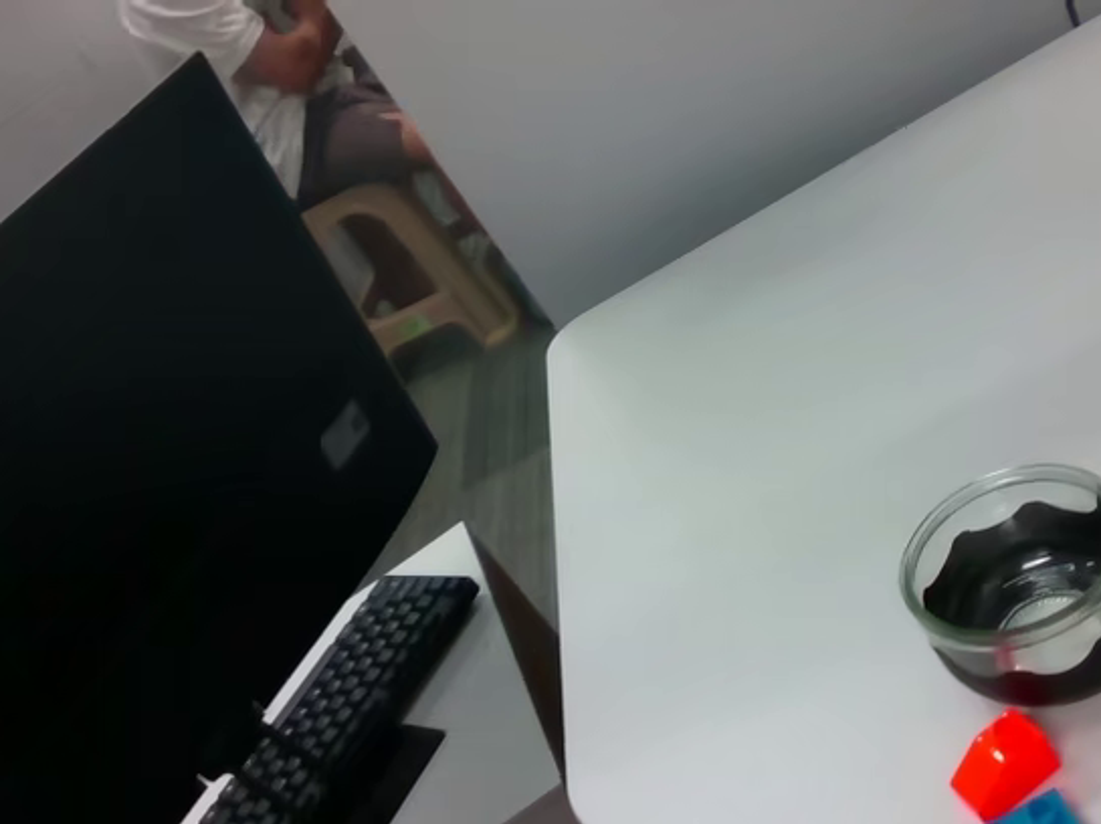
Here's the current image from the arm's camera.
* **the red block at [1013, 756] real-world length:** 32mm.
* **the red block at [1013, 756] depth estimate:** 382mm.
